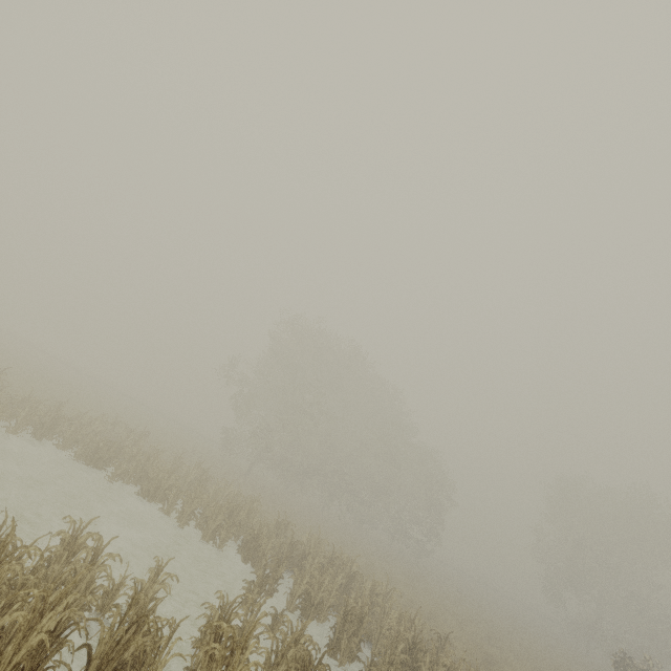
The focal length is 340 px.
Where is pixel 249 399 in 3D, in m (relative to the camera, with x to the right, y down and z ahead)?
(-8.52, 6.35, 33.06)

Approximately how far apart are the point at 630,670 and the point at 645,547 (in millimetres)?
25389

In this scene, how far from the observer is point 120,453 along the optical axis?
54.6ft

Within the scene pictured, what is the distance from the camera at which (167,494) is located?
606 inches

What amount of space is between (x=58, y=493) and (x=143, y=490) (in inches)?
125

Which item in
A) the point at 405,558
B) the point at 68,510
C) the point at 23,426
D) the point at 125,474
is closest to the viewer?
the point at 68,510

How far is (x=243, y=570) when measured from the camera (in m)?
13.6

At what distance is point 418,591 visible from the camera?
79.2 ft

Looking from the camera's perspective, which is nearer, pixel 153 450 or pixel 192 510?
pixel 192 510

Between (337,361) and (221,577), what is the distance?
78.7 ft

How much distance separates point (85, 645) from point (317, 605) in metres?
9.20

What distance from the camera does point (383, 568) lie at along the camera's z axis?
81.5 ft

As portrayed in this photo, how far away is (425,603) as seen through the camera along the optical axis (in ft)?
66.3

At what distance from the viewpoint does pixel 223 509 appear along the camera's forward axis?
1470cm

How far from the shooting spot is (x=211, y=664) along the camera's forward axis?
18.7ft

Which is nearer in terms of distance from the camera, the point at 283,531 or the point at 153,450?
the point at 283,531

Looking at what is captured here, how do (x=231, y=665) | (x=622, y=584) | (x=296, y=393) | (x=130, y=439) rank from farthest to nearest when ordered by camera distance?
(x=622, y=584) → (x=296, y=393) → (x=130, y=439) → (x=231, y=665)

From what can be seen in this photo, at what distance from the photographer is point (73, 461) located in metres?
15.3

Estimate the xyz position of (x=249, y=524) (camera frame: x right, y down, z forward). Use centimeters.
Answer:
(-424, 928, 1645)
